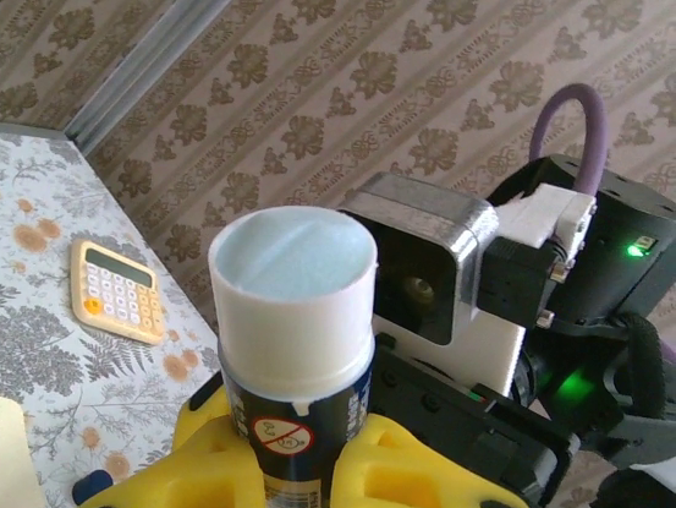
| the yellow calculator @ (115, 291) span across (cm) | 12 |
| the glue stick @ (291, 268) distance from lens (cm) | 7 |
